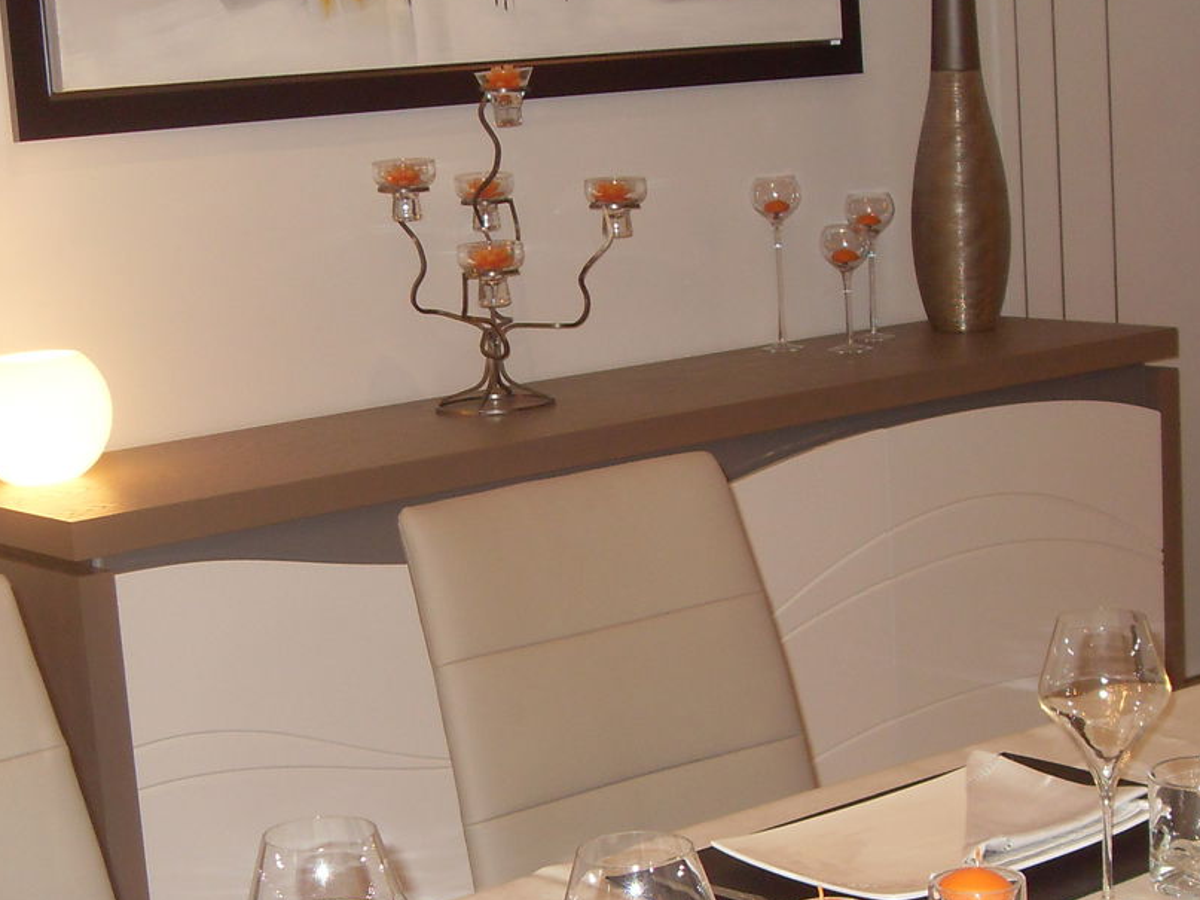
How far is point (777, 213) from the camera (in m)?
4.045
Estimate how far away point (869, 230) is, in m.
4.240
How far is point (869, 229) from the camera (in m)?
4.240
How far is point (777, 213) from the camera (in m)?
4.045
